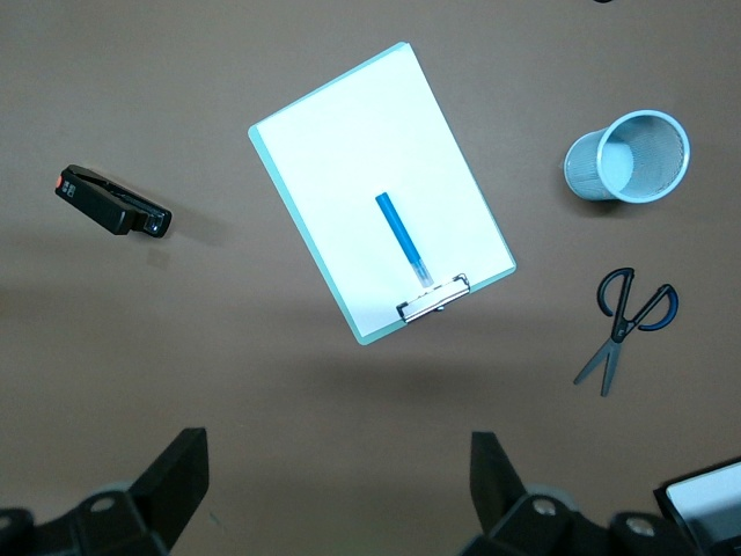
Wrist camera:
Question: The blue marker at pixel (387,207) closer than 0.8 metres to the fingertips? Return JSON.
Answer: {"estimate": true}

